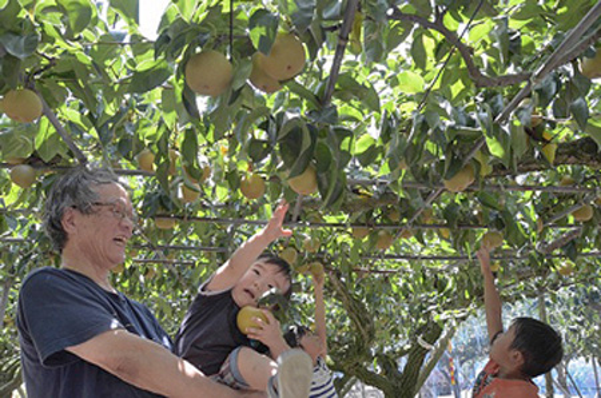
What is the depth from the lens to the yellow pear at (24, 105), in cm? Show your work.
Edge pixels: (0, 106), (43, 106)
True size across the view ≈ 9.7 cm
Size in the image = 43 - 0 = 43 px
Focal length ≈ 640 px
Distance = focal length × true size / size in the image = 640 × 9.7 / 43 = 144.4 cm
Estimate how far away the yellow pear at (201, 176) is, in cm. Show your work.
Edge pixels: (184, 170), (210, 170)
True size across the view ≈ 8.9 cm
Size in the image = 210 - 184 = 26 px
Distance = focal length × true size / size in the image = 640 × 8.9 / 26 = 219.1 cm
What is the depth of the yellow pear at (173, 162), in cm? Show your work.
Edge pixels: (173, 149), (173, 174)
True size across the view ≈ 8.1 cm
Size in the image = 174 - 149 = 25 px
Distance = focal length × true size / size in the image = 640 × 8.1 / 25 = 207.4 cm
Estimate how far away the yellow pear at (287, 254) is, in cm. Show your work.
Edge pixels: (281, 250), (296, 261)
True size across the view ≈ 10.4 cm
Size in the image = √((296 - 281)² + (261 - 250)²) = 19 px
Distance = focal length × true size / size in the image = 640 × 10.4 / 19 = 350.3 cm
